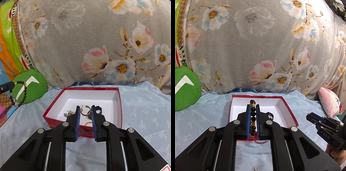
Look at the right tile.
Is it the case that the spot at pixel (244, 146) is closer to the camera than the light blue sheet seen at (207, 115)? Yes
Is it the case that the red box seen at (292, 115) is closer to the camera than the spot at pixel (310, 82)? Yes
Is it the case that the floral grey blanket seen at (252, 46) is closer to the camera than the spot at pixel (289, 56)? Yes
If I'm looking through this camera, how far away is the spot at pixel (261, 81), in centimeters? Its depth is about 60.0 centimeters.
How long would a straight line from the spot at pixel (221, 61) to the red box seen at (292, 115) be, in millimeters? Estimated: 528 millimeters.
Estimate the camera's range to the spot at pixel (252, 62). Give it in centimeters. Its depth is about 48.9 centimeters.
